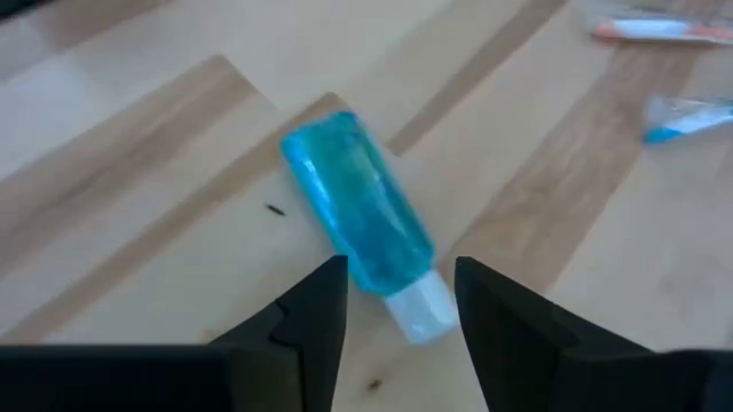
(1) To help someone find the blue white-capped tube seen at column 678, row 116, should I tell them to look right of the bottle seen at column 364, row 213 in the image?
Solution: yes
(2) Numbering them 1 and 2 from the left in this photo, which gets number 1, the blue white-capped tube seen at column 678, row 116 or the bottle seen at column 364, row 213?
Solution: the bottle
